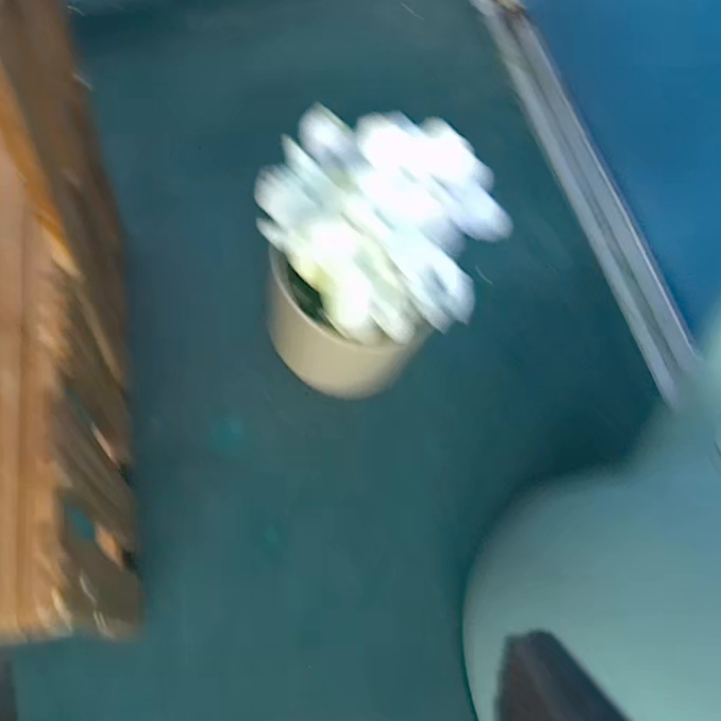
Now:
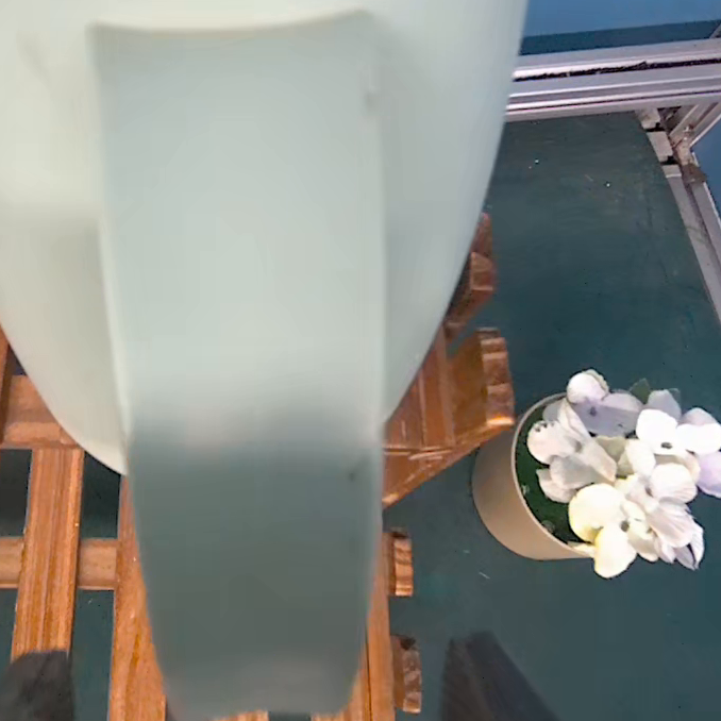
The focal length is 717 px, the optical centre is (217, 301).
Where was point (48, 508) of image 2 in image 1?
out of view
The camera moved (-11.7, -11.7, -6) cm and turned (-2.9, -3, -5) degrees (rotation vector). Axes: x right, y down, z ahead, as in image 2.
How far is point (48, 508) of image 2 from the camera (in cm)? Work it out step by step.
In image 1: out of view, so can't triangulate
Estimated depth ≈ 32.1 cm
